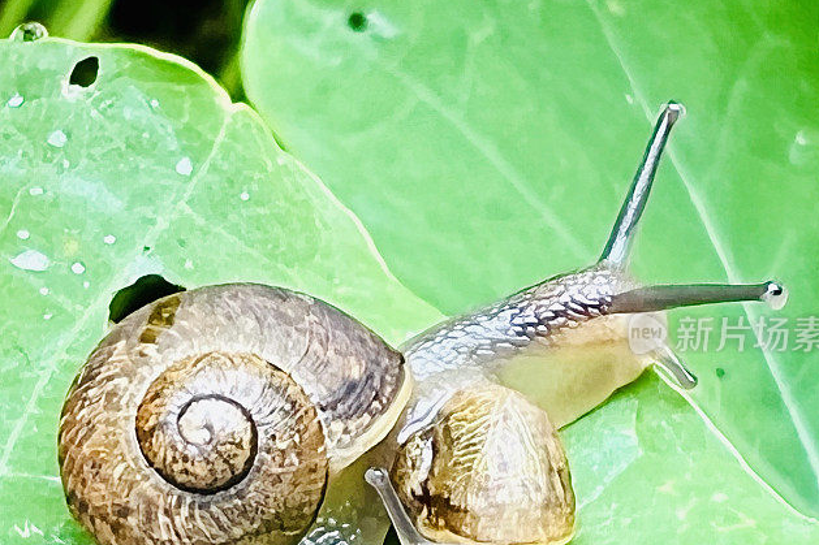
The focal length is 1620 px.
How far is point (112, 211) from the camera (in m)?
0.104
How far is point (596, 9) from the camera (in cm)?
11.1
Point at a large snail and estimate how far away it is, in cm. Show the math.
Location: (331, 399)
Edge pixels: (65, 488), (784, 301)
Size in pixels = sqrt((784 - 65)^2 + (488 - 301)^2) = 743 px
Actual size ≈ 4.5 cm
Depth = focal length * actual size / size in pixels = 1620 * 4.5 / 743 = 9.8 cm
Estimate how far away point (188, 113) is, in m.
0.106
